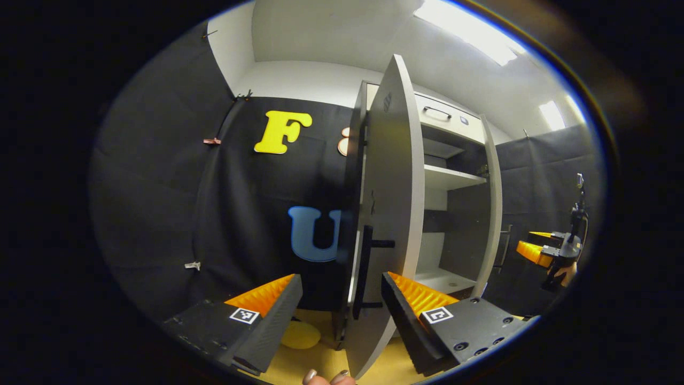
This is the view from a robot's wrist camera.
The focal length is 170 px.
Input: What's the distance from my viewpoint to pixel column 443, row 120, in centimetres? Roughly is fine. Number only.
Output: 47
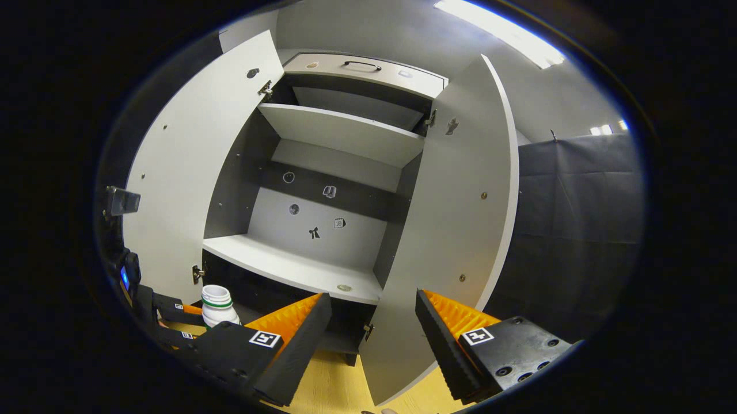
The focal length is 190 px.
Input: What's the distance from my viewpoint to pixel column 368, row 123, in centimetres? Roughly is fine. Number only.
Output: 41
